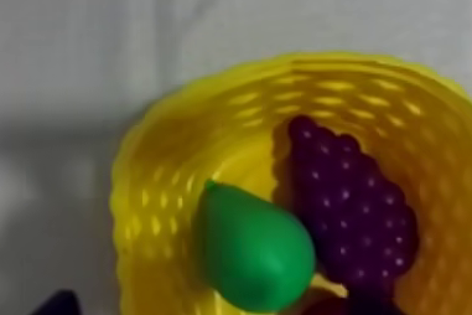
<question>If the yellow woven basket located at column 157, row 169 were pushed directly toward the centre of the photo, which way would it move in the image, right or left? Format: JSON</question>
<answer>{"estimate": "right"}</answer>
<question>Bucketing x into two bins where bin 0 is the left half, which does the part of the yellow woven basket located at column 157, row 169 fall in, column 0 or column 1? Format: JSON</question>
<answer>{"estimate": "column 0"}</answer>
